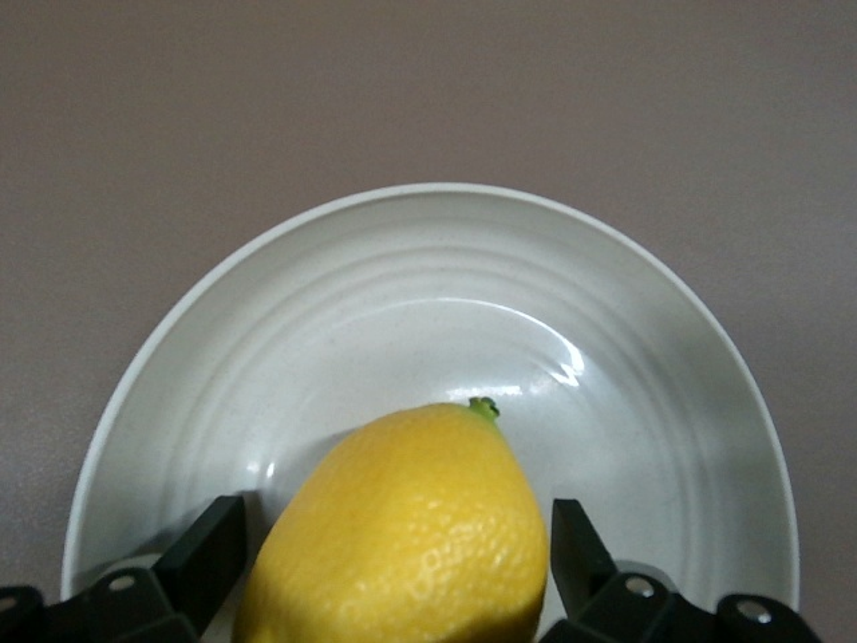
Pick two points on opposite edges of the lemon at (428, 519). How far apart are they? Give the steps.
Real size ≈ 6.0 cm
Opposite edges: (277, 519), (542, 519)
Size in pixels = 542 - 277 = 265 px
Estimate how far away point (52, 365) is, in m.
0.149
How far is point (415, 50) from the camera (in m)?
0.191
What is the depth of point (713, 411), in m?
0.164
